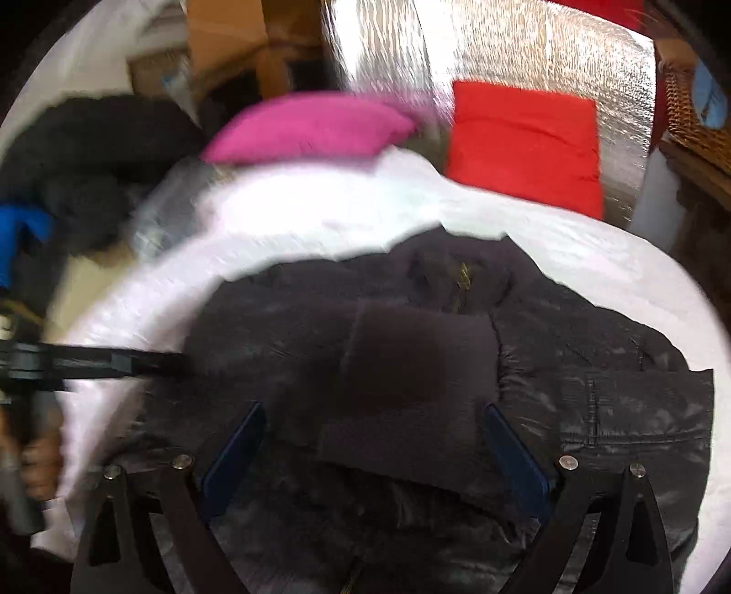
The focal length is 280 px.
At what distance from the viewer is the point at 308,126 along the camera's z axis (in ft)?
1.284

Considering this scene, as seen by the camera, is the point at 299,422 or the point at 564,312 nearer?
the point at 299,422

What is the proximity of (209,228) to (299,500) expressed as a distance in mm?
595

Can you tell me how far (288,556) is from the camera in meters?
0.108

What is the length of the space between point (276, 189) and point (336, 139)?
0.156 m

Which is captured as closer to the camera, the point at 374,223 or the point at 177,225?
the point at 374,223

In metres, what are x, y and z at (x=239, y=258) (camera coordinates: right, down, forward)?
(-0.202, -0.097, 0.391)

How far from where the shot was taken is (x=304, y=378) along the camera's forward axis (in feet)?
0.639

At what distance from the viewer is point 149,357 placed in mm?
163

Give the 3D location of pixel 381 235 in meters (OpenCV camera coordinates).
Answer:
(0.016, -0.123, 0.387)

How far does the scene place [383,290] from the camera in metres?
0.255

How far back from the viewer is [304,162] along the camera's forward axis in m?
0.467

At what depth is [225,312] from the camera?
242 millimetres

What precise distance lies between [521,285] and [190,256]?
54.0 cm

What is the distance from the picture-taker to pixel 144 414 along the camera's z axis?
0.170 m

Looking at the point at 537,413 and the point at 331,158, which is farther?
the point at 331,158

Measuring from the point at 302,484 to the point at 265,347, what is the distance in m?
0.116

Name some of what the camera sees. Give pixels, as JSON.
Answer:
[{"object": "silver quilted headboard", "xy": [502, 50]}]
